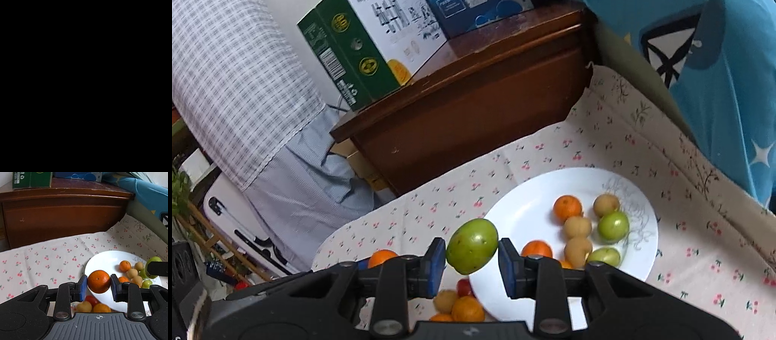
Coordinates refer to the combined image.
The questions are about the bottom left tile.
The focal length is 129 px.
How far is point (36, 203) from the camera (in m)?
0.332
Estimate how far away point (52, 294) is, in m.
0.093
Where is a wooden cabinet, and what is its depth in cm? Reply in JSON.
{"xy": [58, 217], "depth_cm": 39.3}
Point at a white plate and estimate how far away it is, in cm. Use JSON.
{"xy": [103, 263], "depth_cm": 34.5}
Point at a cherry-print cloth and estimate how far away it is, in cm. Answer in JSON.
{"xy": [30, 265], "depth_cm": 29.1}
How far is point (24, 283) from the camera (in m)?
0.246
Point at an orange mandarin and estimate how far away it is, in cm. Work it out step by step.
Position in the image: (99, 281)
Edges: (98, 269), (98, 293)
Apparent size = 293 - 269 = 24 px
True size ≈ 2.8 cm
Depth = focal length · true size / apparent size = 129 · 2.8 / 24 = 15.0 cm
